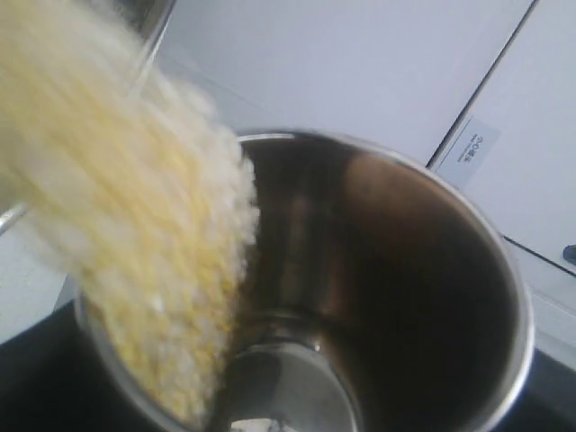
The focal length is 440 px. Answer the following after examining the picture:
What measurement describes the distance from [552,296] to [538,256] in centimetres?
8.8

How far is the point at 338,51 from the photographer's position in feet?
2.472

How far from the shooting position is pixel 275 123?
804mm

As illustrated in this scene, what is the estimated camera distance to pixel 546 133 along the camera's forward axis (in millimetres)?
749

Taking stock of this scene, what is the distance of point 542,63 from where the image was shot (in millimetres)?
714

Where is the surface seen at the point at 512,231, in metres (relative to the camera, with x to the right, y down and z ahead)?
(0.410, 0.060, 0.814)

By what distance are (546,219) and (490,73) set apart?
0.280 m

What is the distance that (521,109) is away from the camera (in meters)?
0.741

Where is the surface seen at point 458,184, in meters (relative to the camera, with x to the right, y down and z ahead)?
(0.306, -0.026, 0.795)

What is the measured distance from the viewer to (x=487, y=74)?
0.741 metres

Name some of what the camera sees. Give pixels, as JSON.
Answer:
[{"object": "smooth round steel cup", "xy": [396, 270]}]

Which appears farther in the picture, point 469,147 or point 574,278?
point 574,278

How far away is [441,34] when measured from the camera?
72.5 centimetres

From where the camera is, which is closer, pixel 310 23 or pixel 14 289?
pixel 14 289

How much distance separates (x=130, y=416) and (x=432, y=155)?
78.9 centimetres

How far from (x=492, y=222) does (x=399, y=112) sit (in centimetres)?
26.9

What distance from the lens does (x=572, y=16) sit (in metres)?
0.686

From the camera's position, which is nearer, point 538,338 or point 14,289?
point 14,289
